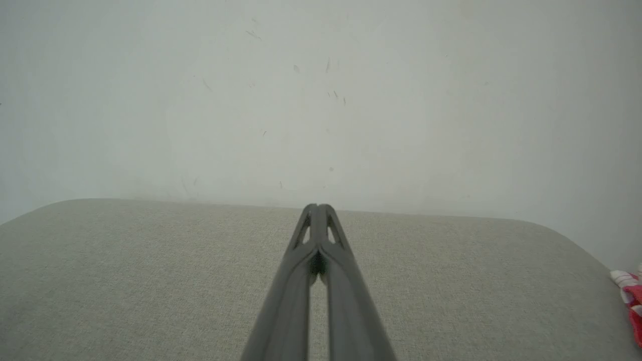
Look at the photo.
Looking from the camera, how much further away is pixel (68, 127) than pixel (263, 218), in centimetres?
Answer: 18.2
Looking from the camera, how much further away is pixel (510, 112) than pixel (108, 328), in centimetres?
Answer: 22.3
Looking from the camera, how much further away is pixel (256, 194) than pixel (351, 101), in centimetres?
Answer: 13.5
